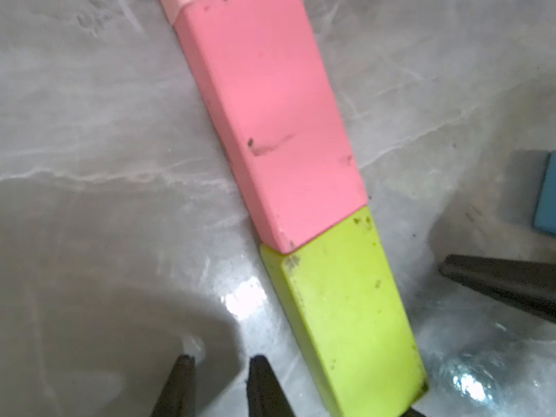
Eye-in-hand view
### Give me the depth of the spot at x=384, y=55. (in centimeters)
11.3

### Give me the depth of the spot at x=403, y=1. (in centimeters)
11.4

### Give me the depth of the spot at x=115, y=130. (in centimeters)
8.0

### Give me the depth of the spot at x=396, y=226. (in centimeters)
12.5

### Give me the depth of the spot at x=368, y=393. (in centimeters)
10.8

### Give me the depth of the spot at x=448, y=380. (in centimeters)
14.6

